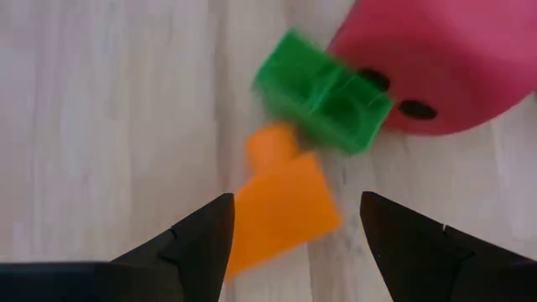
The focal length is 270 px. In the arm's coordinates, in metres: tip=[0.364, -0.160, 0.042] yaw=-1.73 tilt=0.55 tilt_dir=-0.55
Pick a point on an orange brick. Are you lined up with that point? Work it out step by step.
Orange brick: pixel (281, 197)
Where the gripper would land: (291, 200)
Offset right in the image ~ -0.004 m
Offset up in the image ~ 0.001 m
Image right, in the arm's axes = (cos(yaw), sin(yaw)) = (cos(-1.73), sin(-1.73)) = (-0.159, -0.987)
Image up, in the arm's axes = (-sin(yaw), cos(yaw)) = (0.987, -0.159)
Move = offset right * image right + offset up * image up = -0.004 * (-0.159, -0.987) + 0.001 * (0.987, -0.159) = (0.002, 0.004) m
Target = tip + move = (0.364, -0.160) + (0.002, 0.004) = (0.366, -0.156) m
Length of the move = sqrt(0.002**2 + 0.004**2) = 0.004 m
Lined up (within 0.02 m)? 0.004 < 0.02, so yes
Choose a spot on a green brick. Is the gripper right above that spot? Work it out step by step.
Green brick: pixel (323, 91)
Where the gripper would land: (291, 200)
Offset right in the image ~ 0.014 m
Offset up in the image ~ 0.049 m
Image right, in the arm's axes = (cos(yaw), sin(yaw)) = (cos(-1.73), sin(-1.73)) = (-0.159, -0.987)
Image up, in the arm's axes = (-sin(yaw), cos(yaw)) = (0.987, -0.159)
Move = offset right * image right + offset up * image up = 0.014 * (-0.159, -0.987) + 0.049 * (0.987, -0.159) = (0.046, -0.022) m
Target = tip + move = (0.364, -0.160) + (0.046, -0.022) = (0.410, -0.182) m
Length of the move = sqrt(0.046**2 + (-0.022)**2) = 0.051 m
Lined up (within 0.02 m)? 0.051 >= 0.02, so no
